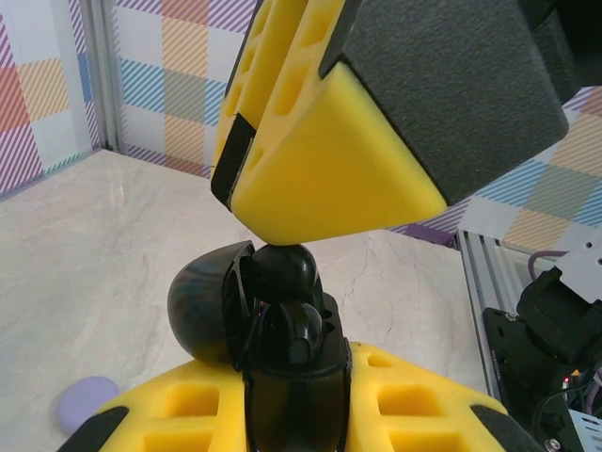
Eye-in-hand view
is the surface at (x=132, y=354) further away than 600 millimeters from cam no
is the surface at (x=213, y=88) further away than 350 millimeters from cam yes
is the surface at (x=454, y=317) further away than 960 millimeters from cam no
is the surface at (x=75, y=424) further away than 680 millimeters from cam no
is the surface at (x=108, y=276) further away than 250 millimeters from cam yes
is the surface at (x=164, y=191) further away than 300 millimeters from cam yes
